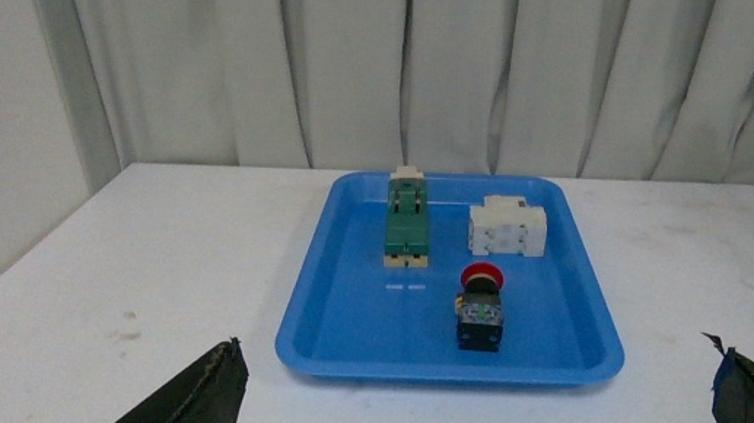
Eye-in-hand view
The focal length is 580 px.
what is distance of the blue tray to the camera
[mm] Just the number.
501
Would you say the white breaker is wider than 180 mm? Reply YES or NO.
NO
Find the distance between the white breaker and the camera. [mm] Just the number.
576
